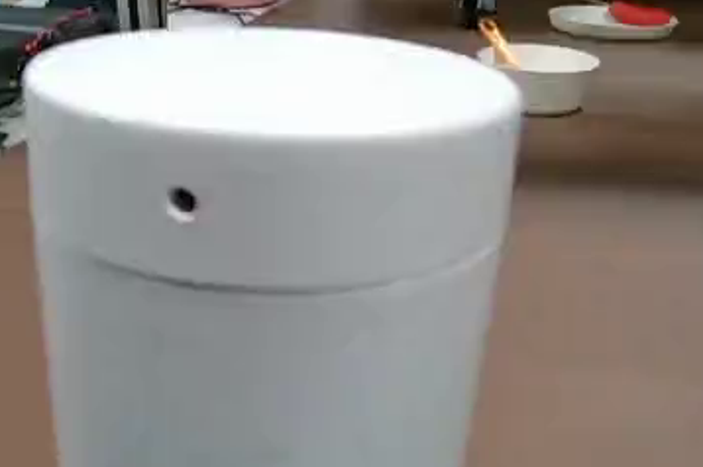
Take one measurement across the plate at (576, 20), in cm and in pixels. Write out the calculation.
True size ≈ 17.3 cm
Opposite edges: (550, 16), (672, 31)
Apparent size = √((672 - 550)² + (31 - 16)²) = 123 px
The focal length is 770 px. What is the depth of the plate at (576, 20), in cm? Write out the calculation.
Distance from the camera = focal length × true size / apparent size = 770 × 17.3 / 123 = 108.3 cm
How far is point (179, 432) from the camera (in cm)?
8.4
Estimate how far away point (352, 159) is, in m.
0.07
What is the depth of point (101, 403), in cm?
8.8
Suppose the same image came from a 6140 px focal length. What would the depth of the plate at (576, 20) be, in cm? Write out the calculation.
Distance from the camera = focal length × true size / apparent size = 6140 × 17.3 / 123 = 863.6 cm
